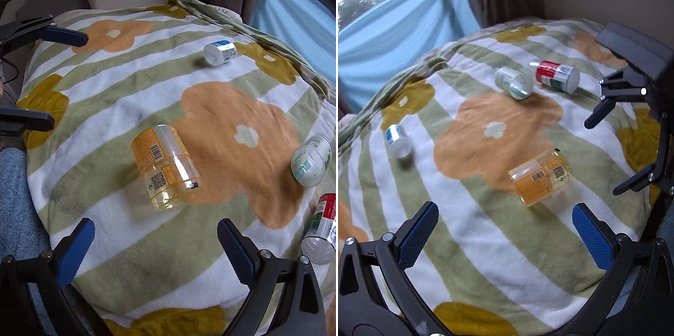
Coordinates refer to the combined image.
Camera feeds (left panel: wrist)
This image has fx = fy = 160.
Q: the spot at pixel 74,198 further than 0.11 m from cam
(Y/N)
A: Y.
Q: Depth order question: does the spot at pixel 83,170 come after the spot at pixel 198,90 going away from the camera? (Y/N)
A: N.
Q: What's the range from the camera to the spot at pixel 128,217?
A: 0.173 m.
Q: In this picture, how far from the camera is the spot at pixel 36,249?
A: 0.197 m.
